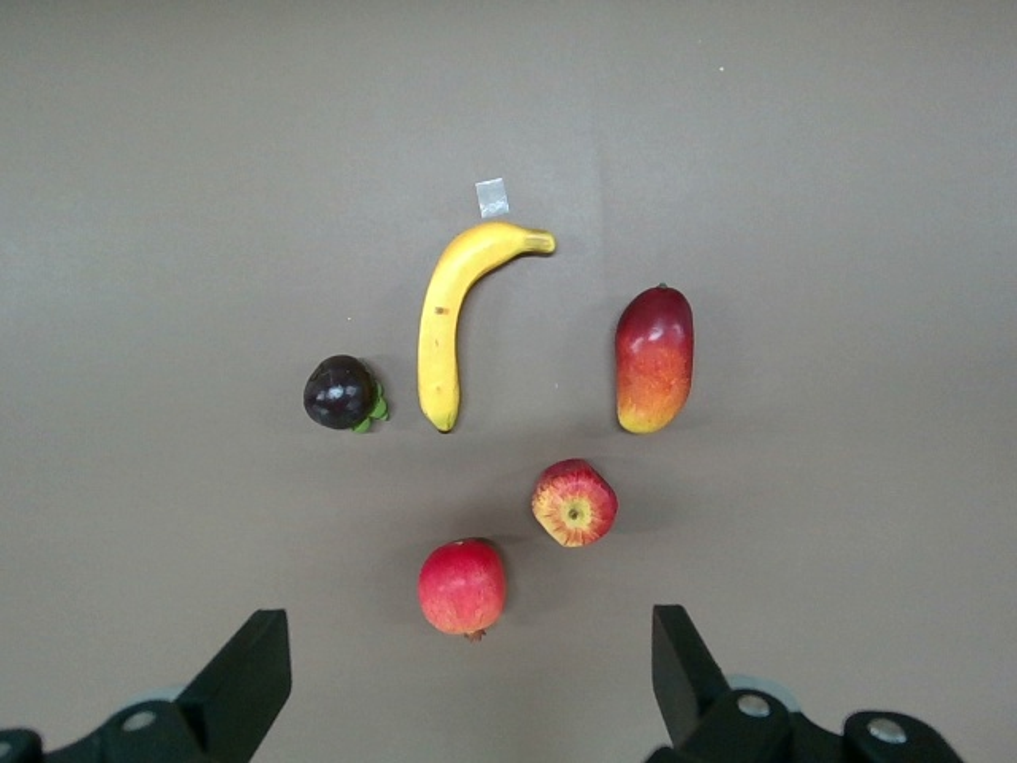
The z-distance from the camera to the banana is 50.1 cm.
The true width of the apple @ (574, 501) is 7.1 cm.
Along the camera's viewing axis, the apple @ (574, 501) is 50.1 cm out.
